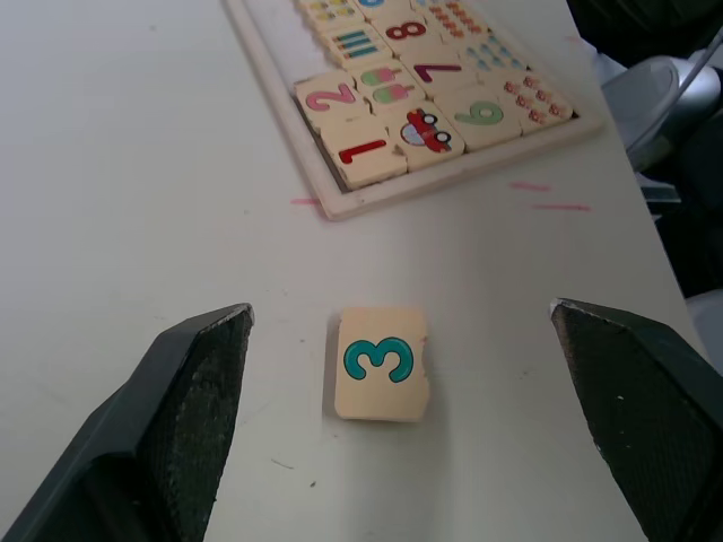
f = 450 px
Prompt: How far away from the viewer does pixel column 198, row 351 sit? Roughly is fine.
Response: About 3 in.

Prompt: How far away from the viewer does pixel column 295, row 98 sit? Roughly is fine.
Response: About 8 in.

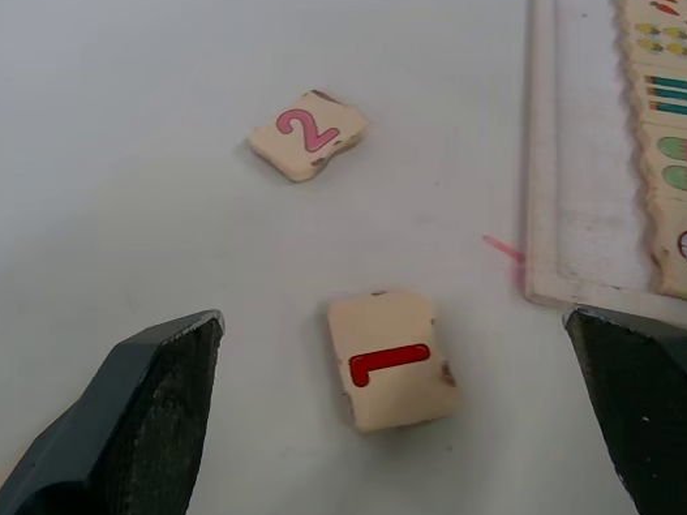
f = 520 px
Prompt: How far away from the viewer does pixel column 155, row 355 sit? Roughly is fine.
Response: About 3 in.

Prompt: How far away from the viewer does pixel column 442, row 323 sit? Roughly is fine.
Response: About 5 in.

